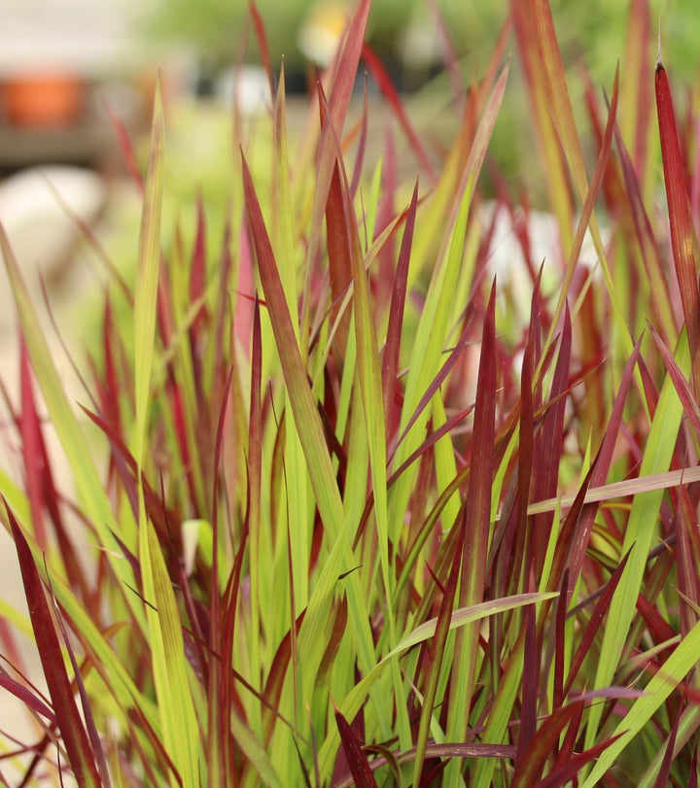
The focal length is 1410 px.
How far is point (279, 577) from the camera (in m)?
0.71
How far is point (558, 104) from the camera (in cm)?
67.3
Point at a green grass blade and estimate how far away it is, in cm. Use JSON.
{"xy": [148, 275], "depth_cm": 66.0}
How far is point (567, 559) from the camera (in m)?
0.65
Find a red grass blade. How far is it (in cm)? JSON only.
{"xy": [398, 321], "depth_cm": 66.2}
